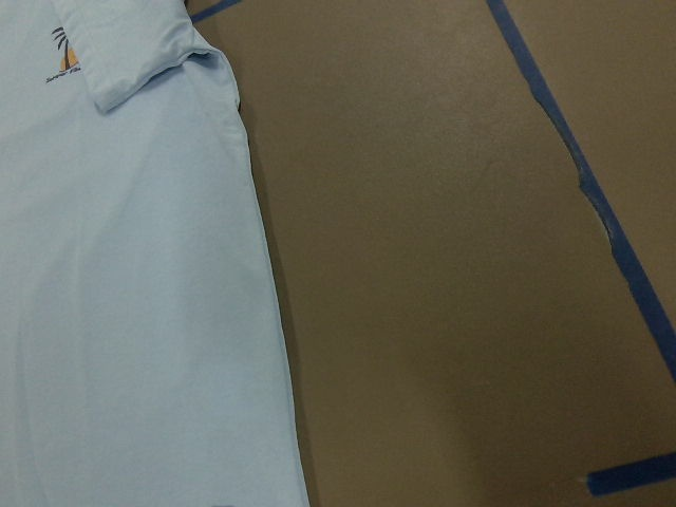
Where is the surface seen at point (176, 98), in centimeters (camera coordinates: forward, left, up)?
(38.3, 12.7, 12.0)

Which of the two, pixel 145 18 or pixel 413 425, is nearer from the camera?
pixel 413 425

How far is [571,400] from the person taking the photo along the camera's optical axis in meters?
0.241

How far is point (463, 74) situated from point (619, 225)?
0.442 feet

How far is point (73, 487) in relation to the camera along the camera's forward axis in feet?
0.996

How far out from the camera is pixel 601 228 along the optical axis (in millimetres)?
262

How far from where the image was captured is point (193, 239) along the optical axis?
336 millimetres

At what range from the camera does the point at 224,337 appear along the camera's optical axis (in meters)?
0.306

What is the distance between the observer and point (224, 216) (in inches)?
13.20

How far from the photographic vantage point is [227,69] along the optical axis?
0.377m

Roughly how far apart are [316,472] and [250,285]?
0.118m

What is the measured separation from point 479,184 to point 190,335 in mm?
203

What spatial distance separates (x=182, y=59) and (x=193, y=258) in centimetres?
17.2

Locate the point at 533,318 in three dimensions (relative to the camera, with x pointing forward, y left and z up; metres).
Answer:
(0.257, -0.103, -0.035)

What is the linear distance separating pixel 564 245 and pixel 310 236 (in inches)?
5.87

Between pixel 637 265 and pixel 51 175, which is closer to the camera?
pixel 637 265

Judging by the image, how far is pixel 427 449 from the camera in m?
0.253

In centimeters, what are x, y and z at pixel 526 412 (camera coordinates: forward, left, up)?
(24.5, -9.4, -8.1)

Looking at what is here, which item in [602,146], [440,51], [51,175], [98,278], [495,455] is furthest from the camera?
[51,175]

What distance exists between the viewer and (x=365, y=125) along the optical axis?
326 mm

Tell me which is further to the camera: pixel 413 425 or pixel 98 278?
pixel 98 278

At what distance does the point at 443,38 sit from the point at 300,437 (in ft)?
0.887

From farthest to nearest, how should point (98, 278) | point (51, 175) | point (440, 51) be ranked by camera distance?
point (51, 175)
point (98, 278)
point (440, 51)
